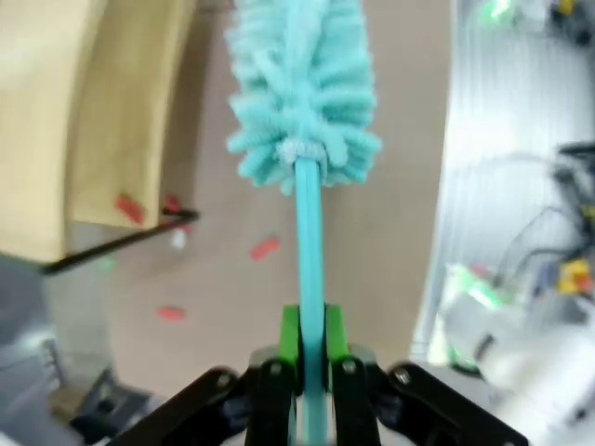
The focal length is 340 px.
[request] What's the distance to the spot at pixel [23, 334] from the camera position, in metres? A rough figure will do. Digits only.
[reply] 1.57
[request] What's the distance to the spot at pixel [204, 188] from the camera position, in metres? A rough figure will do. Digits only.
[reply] 0.55
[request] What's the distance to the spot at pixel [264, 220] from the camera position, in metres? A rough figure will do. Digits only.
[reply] 0.55
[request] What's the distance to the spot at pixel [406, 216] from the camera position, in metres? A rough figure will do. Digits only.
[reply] 0.54
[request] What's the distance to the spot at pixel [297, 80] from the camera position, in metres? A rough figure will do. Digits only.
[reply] 0.12
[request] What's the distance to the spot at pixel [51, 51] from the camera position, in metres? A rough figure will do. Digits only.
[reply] 0.19
